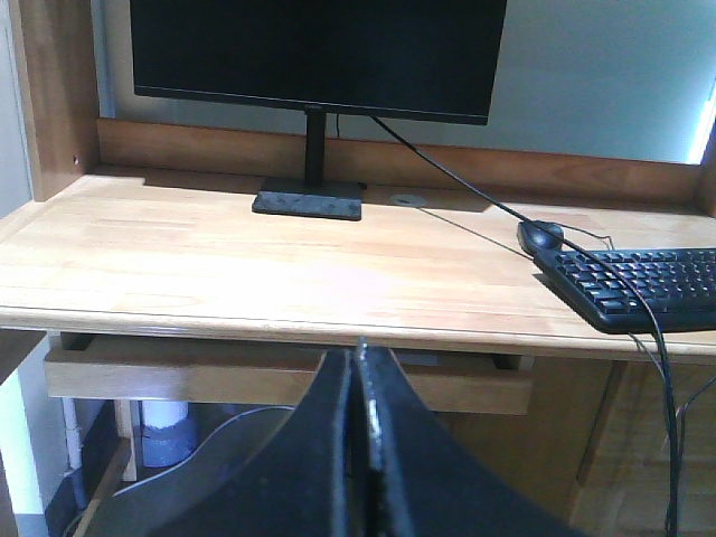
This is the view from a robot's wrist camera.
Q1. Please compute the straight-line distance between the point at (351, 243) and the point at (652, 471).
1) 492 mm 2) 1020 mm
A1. 1)

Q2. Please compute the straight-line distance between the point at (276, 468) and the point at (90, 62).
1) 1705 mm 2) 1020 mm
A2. 2)

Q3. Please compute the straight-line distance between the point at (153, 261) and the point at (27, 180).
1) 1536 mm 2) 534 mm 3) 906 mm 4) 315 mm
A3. 4)

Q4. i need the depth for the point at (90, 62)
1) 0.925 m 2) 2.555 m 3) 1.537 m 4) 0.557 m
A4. 1)

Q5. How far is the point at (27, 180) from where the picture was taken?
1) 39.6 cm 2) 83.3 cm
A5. 2)

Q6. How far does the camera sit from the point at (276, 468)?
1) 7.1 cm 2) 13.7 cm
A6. 1)

